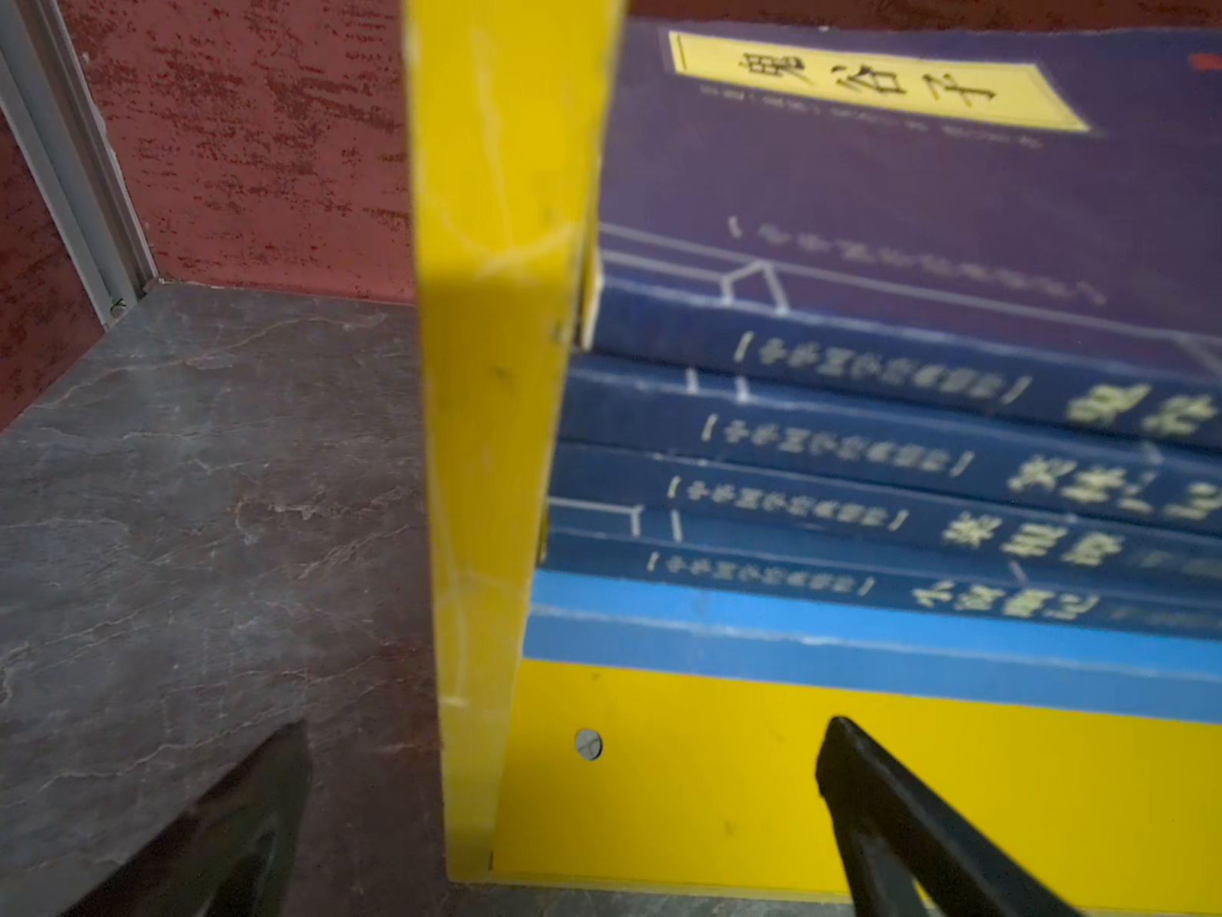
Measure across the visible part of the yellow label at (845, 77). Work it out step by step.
True span: about 8.9 cm
Edges: (672, 60), (1061, 99)
Span in pixels = sqrt((1061 - 672)^2 + (99 - 60)^2) = 391 px
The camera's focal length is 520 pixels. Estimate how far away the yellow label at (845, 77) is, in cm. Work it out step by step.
Depth = focal length * true span / span in pixels = 520 * 8.9 / 391 = 11.8 cm
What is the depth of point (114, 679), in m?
0.188
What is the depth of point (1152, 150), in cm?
10.4
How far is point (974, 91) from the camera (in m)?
0.117
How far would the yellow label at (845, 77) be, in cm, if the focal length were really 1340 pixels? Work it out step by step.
Depth = focal length * true span / span in pixels = 1340 * 8.9 / 391 = 30.5 cm
